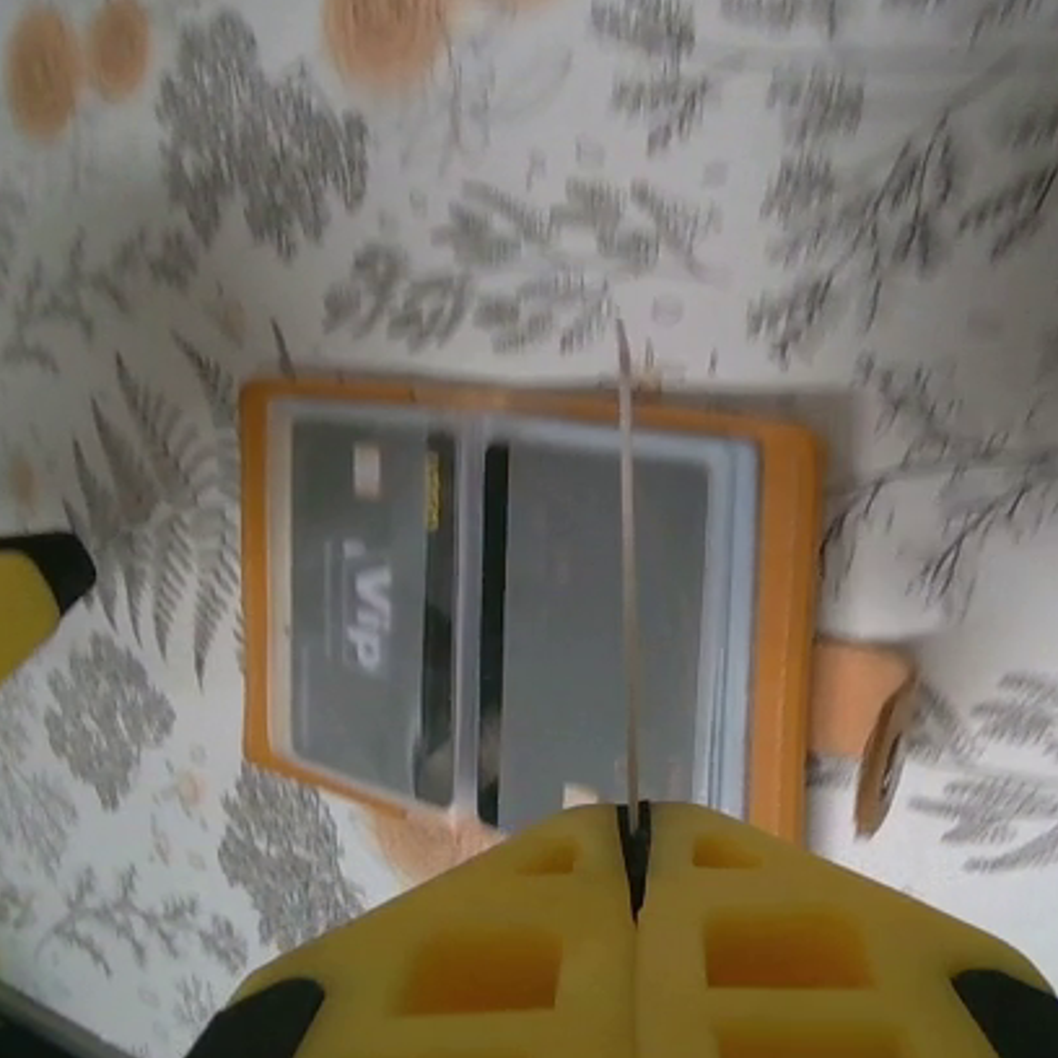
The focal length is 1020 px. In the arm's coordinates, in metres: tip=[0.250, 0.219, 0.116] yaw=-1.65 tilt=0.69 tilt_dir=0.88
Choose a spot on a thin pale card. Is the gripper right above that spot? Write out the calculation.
Thin pale card: at (626, 602)
Spot straight below the gripper: (949, 639)
Error right in the image ≈ -0.052 m
Error up in the image ≈ 0.006 m
Image right, in the arm's axes = (cos(yaw), sin(yaw)) = (cos(-1.65), sin(-1.65)) = (-0.079, -0.997)
Image up, in the arm's axes = (-sin(yaw), cos(yaw)) = (0.997, -0.079)
Move = error right × image right + error up × image up = -0.052 × (-0.079, -0.997) + 0.006 × (0.997, -0.079) = (0.010, 0.051) m
New position = tip + move = (0.250, 0.219) + (0.010, 0.051) = (0.260, 0.270) m
Distance to move = √(0.010² + 0.051²) = 0.052 m
Lined up (within 0.02 m)? 0.052 ≥ 0.02, so no
